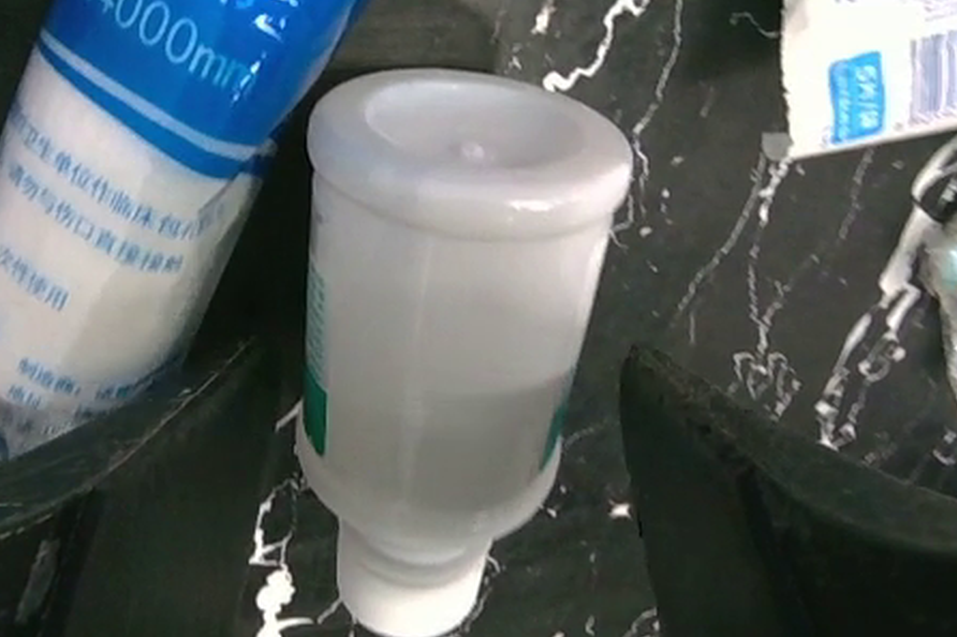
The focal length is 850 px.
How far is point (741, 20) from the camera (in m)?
0.16
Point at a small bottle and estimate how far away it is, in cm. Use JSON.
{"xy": [466, 191], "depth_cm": 10.5}
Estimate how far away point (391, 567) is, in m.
0.14
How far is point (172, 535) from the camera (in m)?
0.10
